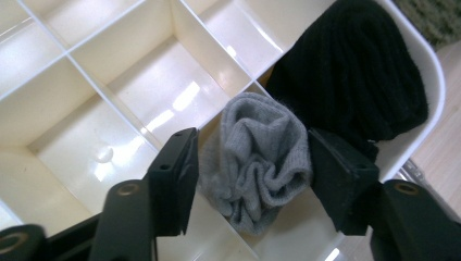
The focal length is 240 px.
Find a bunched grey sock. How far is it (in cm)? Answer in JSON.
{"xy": [256, 135], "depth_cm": 8.7}
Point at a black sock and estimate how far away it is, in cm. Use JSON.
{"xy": [352, 82], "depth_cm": 9.4}
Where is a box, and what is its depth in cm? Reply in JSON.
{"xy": [135, 71], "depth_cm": 15.3}
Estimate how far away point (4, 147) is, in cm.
12.1
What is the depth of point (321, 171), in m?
0.08
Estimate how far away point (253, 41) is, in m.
0.17
